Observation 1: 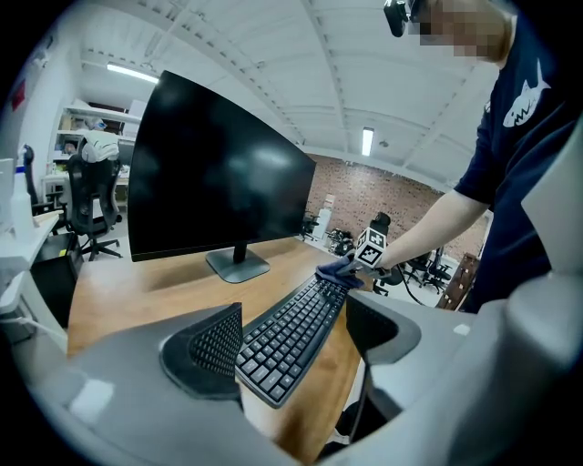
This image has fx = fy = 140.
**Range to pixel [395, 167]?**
320.6 cm

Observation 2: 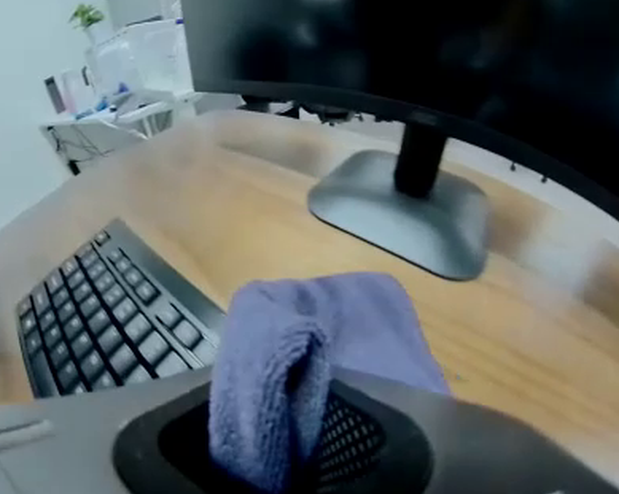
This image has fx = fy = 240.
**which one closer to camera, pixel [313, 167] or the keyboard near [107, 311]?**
the keyboard near [107, 311]

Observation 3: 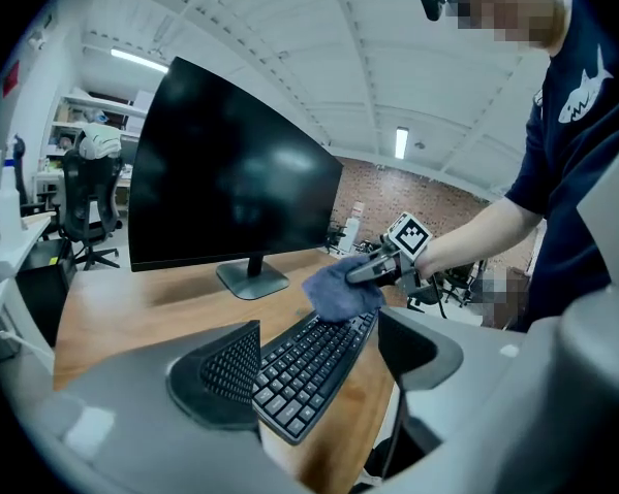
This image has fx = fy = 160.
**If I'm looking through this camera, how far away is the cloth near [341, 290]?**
33.8 cm

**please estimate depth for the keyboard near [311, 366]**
23.0 cm

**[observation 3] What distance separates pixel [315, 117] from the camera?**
292.5 cm

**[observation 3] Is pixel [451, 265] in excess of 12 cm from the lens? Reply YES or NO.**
YES

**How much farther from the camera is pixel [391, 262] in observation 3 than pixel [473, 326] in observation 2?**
13.0 cm

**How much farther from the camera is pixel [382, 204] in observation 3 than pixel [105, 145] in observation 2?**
268.9 cm

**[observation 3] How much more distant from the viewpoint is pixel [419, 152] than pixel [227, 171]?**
248.8 cm

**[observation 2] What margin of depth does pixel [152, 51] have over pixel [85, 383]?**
50.0 cm

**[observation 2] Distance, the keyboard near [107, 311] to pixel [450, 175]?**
39.6 cm

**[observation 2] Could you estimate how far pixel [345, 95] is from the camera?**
19.2 cm

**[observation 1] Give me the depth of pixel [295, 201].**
56.4 cm

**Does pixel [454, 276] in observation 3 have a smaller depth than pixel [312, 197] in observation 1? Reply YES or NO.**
YES

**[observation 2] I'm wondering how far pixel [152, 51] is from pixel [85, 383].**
102.1 cm

